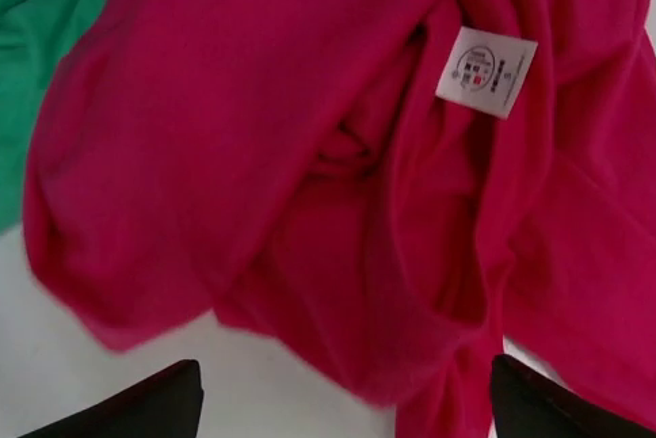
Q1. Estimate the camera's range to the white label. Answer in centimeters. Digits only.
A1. 17.1

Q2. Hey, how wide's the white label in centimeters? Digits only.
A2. 2.5

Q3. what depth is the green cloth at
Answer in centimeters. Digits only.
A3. 23.0

